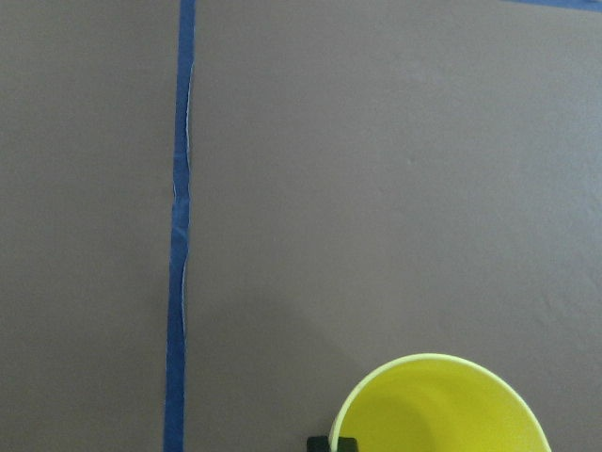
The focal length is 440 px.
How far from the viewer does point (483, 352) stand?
0.840ft

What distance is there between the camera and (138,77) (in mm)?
262

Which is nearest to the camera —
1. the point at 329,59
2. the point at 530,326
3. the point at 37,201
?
the point at 37,201

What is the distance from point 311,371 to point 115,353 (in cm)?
10.2

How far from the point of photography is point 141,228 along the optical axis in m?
0.240

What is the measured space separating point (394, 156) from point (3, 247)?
0.745ft

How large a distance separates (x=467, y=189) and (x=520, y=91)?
0.294ft

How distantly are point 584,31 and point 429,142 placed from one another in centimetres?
17.0

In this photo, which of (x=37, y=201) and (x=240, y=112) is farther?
(x=240, y=112)

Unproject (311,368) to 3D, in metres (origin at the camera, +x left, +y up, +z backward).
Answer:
(-0.006, -0.076, -0.238)

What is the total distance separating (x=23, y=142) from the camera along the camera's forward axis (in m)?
0.241

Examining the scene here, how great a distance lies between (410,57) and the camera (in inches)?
11.76

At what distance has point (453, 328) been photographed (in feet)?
0.842

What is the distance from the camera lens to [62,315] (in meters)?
0.223

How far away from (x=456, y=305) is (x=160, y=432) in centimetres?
17.7

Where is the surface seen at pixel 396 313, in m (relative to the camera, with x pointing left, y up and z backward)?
(-0.055, -0.049, -0.253)

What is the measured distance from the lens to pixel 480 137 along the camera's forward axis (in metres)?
0.293

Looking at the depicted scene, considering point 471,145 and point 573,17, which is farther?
point 573,17

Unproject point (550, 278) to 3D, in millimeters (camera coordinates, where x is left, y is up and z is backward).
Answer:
(-157, -31, -276)

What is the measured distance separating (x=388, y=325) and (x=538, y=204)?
0.133 m

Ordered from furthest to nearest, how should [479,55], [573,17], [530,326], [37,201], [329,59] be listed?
[573,17] > [479,55] > [329,59] > [530,326] > [37,201]

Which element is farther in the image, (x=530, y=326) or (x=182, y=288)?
(x=530, y=326)

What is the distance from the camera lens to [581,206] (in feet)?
0.961
